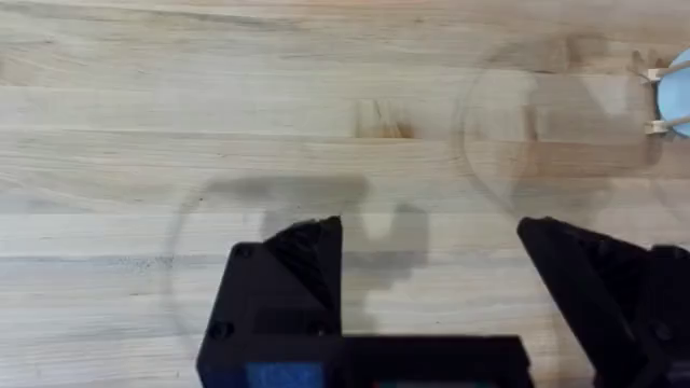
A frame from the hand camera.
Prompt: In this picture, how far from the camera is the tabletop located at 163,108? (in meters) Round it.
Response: 0.44m

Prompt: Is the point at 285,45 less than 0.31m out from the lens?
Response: No

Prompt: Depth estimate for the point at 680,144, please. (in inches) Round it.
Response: 21in

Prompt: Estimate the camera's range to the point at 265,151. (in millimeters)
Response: 456mm

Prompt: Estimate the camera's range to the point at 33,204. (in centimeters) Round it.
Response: 42cm

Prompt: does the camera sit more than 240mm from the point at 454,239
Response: Yes

